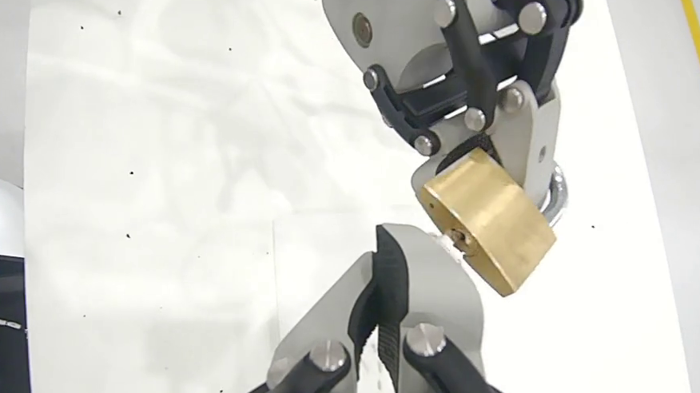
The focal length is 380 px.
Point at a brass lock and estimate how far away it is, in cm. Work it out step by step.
Location: (472, 200)
Edges: (447, 169), (533, 270)
Size in pixels = √((533 - 447)² + (270 - 169)²) = 133 px
Actual size ≈ 4.5 cm
Depth = focal length × actual size / size in pixels = 380 × 4.5 / 133 = 12.9 cm
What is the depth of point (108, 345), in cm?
26.9
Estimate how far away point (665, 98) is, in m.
1.663
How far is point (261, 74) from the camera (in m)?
0.327
